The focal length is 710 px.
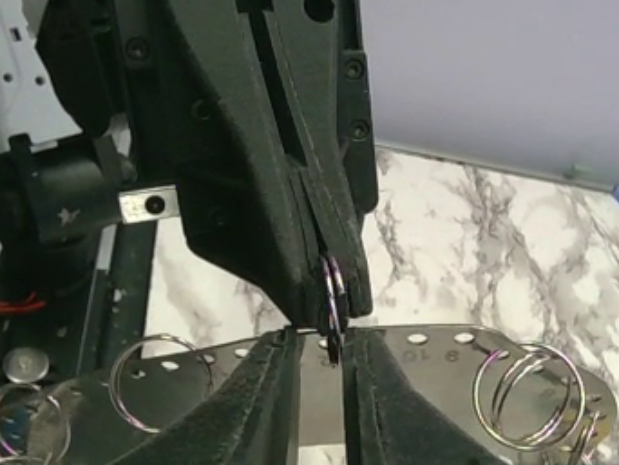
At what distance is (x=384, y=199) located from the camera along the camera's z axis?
0.74 metres

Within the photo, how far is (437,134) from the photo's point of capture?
86.4 cm

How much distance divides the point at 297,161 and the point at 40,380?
41.2cm

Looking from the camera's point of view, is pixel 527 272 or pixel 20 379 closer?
pixel 20 379

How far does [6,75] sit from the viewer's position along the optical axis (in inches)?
17.57

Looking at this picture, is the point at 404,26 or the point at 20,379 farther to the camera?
the point at 404,26

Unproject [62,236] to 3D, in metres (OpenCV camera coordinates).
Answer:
(-0.162, 0.003, 0.478)

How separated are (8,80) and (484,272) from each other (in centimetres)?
46.5

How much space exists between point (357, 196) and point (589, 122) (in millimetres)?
731

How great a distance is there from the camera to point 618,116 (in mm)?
854

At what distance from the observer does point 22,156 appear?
1.457 ft

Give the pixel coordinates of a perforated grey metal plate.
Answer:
[467,355]

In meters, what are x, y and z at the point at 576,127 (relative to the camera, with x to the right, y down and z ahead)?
(0.331, -0.130, 0.864)

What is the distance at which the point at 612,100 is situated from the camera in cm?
83.5

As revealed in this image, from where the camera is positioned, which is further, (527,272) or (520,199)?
(520,199)

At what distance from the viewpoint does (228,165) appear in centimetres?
18.9

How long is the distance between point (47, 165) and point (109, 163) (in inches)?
1.54

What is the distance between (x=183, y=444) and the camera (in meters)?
0.09
